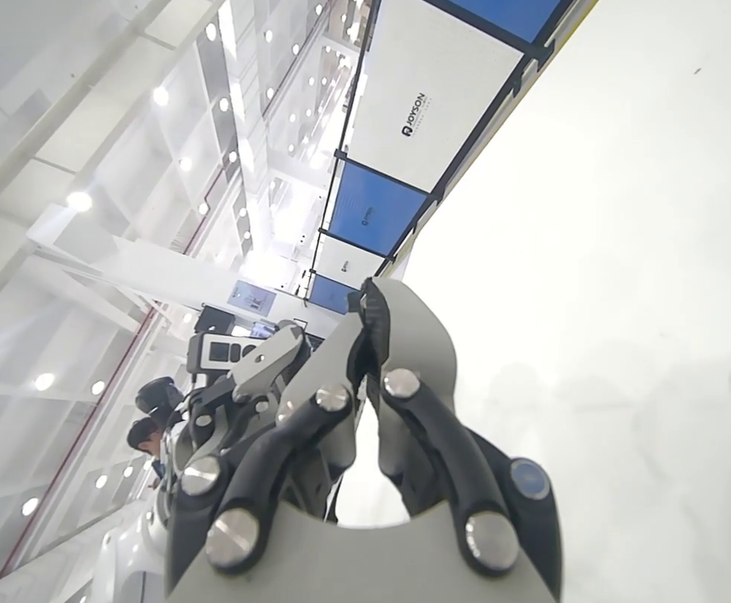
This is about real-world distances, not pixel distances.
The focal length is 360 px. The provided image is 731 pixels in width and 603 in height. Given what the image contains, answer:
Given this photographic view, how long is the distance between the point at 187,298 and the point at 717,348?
6.366 metres

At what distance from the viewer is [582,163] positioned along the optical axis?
0.846 feet

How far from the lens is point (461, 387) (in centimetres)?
31.2

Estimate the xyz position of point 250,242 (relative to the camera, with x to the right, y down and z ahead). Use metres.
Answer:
(-2.552, -1.332, 7.765)

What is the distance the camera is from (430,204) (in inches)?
128.04

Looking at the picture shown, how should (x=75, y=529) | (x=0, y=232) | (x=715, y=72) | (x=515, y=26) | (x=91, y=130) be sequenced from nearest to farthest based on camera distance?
(x=715, y=72) < (x=515, y=26) < (x=0, y=232) < (x=91, y=130) < (x=75, y=529)

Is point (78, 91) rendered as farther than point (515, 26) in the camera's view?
Yes

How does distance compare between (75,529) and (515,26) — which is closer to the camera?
(515,26)

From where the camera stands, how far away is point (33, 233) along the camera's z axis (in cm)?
465.5

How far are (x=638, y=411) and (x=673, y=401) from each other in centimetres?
1.5

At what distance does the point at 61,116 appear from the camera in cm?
518.2

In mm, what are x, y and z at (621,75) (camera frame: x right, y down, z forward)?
(194, -169, 251)

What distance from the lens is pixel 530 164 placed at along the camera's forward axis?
34.2cm

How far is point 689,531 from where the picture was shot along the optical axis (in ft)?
0.375

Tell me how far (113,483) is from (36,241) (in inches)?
185.54

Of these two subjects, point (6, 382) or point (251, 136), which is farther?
point (251, 136)

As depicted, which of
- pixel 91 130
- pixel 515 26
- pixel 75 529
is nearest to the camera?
pixel 515 26

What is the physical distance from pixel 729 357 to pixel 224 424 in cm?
28.1

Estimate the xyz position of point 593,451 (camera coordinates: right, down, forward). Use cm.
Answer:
(11.5, 7.5, 16.2)

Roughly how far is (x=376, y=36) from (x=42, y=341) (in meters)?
6.628

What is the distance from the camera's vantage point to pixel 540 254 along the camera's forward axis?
268mm

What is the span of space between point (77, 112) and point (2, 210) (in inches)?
71.72

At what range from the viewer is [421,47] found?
2.146 m
